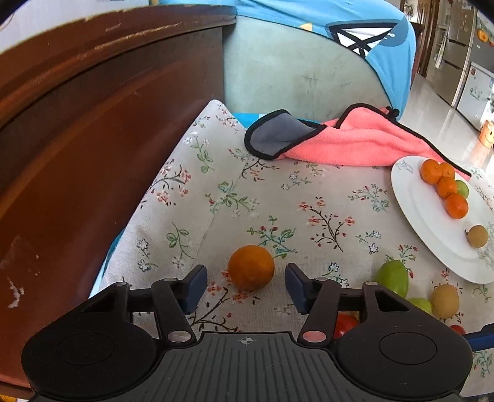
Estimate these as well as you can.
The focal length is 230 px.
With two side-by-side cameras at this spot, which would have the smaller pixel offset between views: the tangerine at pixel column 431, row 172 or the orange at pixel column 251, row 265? the tangerine
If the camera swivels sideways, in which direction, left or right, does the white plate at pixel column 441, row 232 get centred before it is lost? right
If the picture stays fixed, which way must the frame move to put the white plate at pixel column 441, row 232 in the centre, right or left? right
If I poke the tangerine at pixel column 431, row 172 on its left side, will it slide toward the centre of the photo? no
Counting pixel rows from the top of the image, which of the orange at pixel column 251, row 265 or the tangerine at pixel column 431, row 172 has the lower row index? the tangerine
